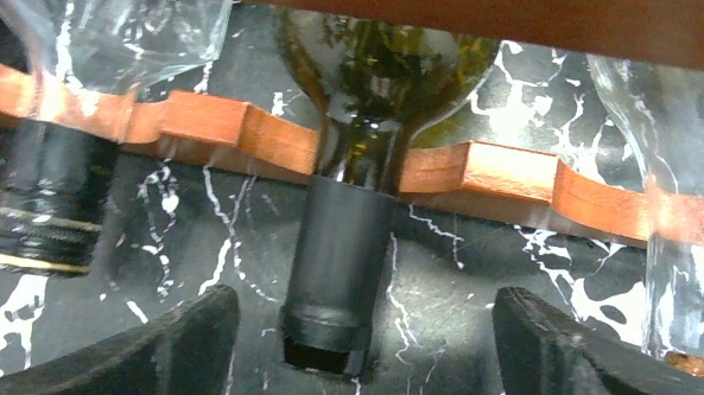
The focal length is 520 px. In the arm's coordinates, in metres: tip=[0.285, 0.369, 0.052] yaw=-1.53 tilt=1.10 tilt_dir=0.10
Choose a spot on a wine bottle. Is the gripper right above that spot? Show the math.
Wine bottle: pixel (385, 75)
Where the gripper would land: (369, 297)
Gap right in the image ≈ 0.007 m
Gap up in the image ≈ 0.060 m
Image right, in the arm's axes = (cos(yaw), sin(yaw)) = (cos(-1.53), sin(-1.53)) = (0.041, -0.999)
Image up, in the arm's axes = (-sin(yaw), cos(yaw)) = (0.999, 0.041)
Move = gap right × image right + gap up × image up = 0.007 × (0.041, -0.999) + 0.060 × (0.999, 0.041) = (0.060, -0.005) m
Goal = tip + move = (0.285, 0.369) + (0.060, -0.005) = (0.345, 0.364) m
Distance to move = √(0.060² + (-0.005)²) = 0.060 m
Lined up (within 0.02 m)? 0.060 ≥ 0.02, so no
